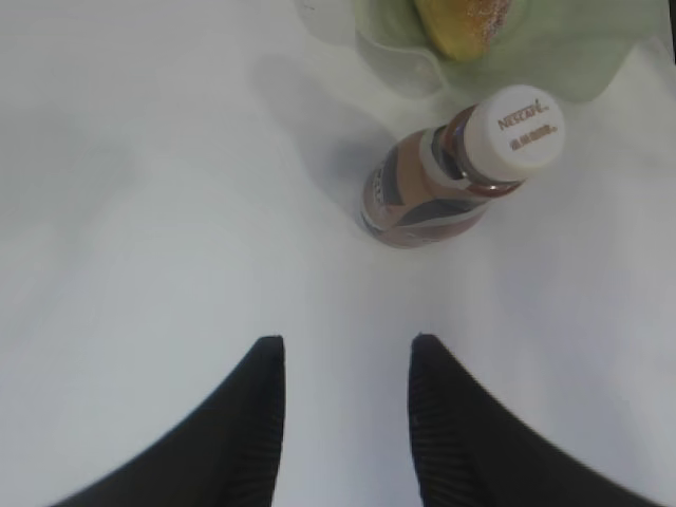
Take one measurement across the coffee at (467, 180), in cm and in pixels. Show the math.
Actual size ≈ 4.5 cm
Edge pixels: (441, 125), (483, 212)
Size in pixels = √((483 - 441)² + (212 - 125)²) = 97 px
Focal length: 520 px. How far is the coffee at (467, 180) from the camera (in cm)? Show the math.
Distance = focal length × actual size / size in pixels = 520 × 4.5 / 97 = 24.1 cm
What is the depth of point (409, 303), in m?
0.340
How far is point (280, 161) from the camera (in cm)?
33.8
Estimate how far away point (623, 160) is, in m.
0.379
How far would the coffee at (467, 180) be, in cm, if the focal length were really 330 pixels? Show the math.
Distance = focal length × actual size / size in pixels = 330 × 4.5 / 97 = 15.3 cm
